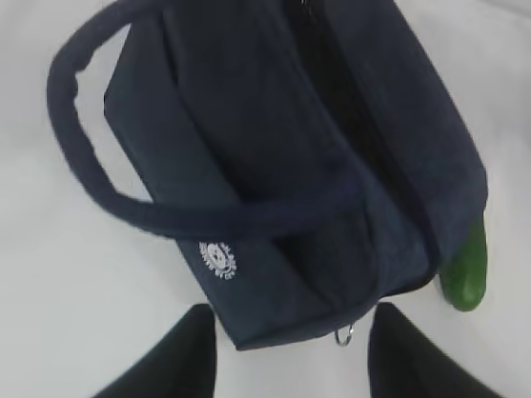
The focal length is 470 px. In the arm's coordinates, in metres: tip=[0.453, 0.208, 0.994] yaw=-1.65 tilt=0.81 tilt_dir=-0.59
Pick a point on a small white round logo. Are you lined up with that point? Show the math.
Small white round logo: pixel (218, 256)
Where the gripper would land if lowered straight down: (130, 362)
Gap right in the image: about 0.037 m
Gap up in the image: about 0.065 m
Image right, in the arm's axes = (cos(yaw), sin(yaw)) = (cos(-1.65), sin(-1.65)) = (-0.079, -0.997)
Image up, in the arm's axes = (-sin(yaw), cos(yaw)) = (0.997, -0.079)
Move = gap right * image right + gap up * image up = 0.037 * (-0.079, -0.997) + 0.065 * (0.997, -0.079) = (0.062, -0.042) m
Goal = tip + move = (0.453, 0.208) + (0.062, -0.042) = (0.515, 0.166) m
Distance to move = sqrt(0.062^2 + (-0.042)^2) = 0.075 m
Lined up (within 0.02 m)? 0.075 >= 0.02, so no
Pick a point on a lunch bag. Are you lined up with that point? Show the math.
Lunch bag: pixel (292, 133)
Where the gripper would land if lowered straight down: (130, 362)
Gap right in the image: about 0.031 m
Gap up in the image: about 0.099 m
Image right, in the arm's axes = (cos(yaw), sin(yaw)) = (cos(-1.65), sin(-1.65)) = (-0.079, -0.997)
Image up, in the arm's axes = (-sin(yaw), cos(yaw)) = (0.997, -0.079)
Move = gap right * image right + gap up * image up = 0.031 * (-0.079, -0.997) + 0.099 * (0.997, -0.079) = (0.096, -0.039) m
Goal = tip + move = (0.453, 0.208) + (0.096, -0.039) = (0.549, 0.169) m
Distance to move = sqrt(0.096^2 + (-0.039)^2) = 0.104 m
Lined up (within 0.02 m)? 0.104 >= 0.02, so no
